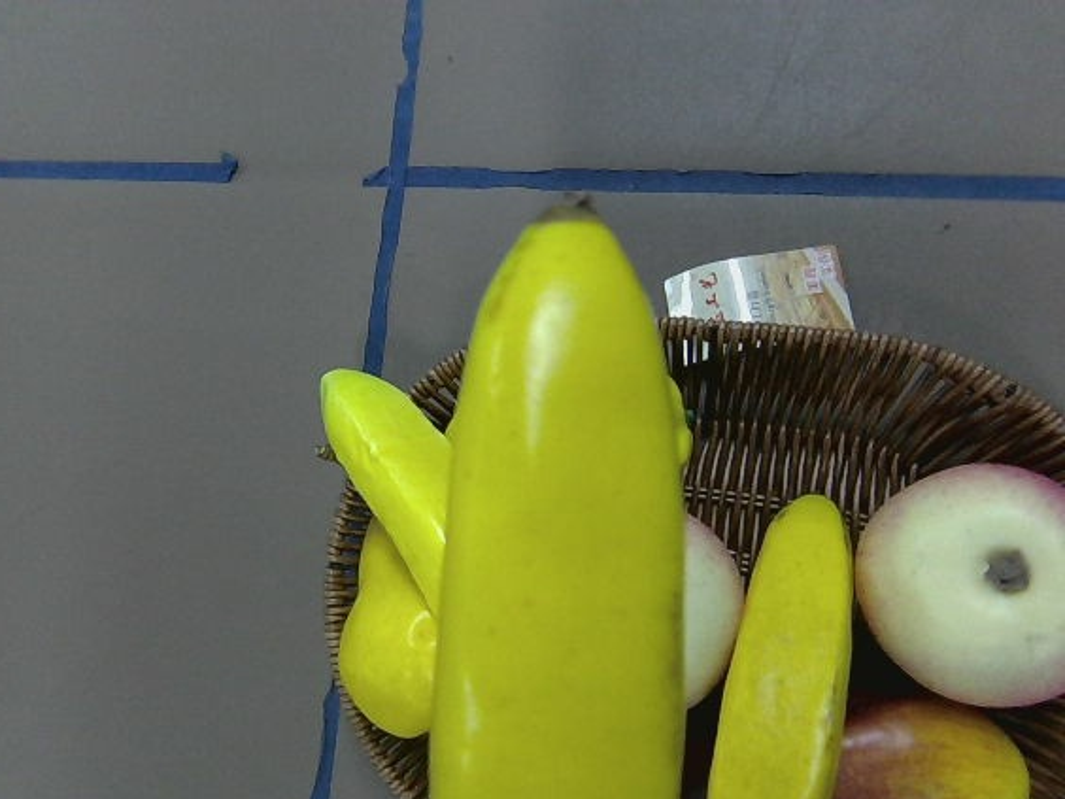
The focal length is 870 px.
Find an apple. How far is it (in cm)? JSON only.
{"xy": [962, 552], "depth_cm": 27.8}
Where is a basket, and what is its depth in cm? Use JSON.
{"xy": [845, 416], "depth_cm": 34.8}
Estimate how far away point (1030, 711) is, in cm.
32.2
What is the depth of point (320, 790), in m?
0.417
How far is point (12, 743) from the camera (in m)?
0.465
